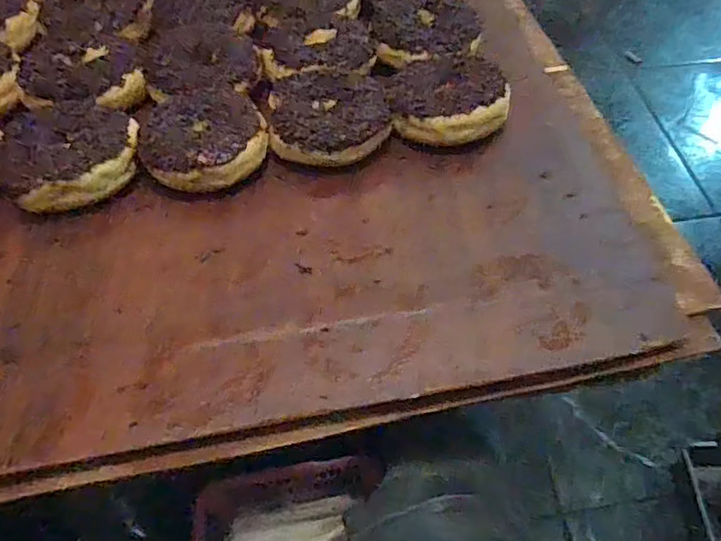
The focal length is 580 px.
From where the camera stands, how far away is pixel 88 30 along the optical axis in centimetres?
49.4

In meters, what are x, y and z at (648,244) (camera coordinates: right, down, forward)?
(0.196, -0.018, 0.384)

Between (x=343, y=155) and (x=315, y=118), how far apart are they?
3.5cm

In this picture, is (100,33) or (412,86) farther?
(100,33)

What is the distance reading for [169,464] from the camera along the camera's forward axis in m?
0.32

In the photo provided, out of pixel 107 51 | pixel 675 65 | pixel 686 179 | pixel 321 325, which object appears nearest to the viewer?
pixel 321 325

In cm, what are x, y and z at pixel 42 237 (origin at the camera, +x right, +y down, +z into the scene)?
(-21.3, -2.3, 40.7)

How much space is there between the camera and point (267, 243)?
396 mm

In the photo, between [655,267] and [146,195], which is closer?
[655,267]

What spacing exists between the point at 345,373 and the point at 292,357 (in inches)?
1.31

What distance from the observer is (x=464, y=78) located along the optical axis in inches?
17.47

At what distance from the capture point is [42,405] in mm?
335

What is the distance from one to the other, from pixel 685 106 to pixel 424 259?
996 millimetres

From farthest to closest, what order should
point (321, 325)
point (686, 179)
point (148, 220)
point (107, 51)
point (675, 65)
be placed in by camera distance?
point (675, 65), point (686, 179), point (107, 51), point (148, 220), point (321, 325)

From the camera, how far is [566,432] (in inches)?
28.67

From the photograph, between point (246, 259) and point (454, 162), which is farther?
point (454, 162)

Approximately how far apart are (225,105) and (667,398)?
2.098ft

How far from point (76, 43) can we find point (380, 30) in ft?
0.82

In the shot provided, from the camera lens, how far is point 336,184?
16.87 inches

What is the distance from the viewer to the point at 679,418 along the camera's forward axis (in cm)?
71.6

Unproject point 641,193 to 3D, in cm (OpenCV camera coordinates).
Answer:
(20.6, -5.7, 41.3)

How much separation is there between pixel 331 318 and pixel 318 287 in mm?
26

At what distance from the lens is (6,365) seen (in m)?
0.35
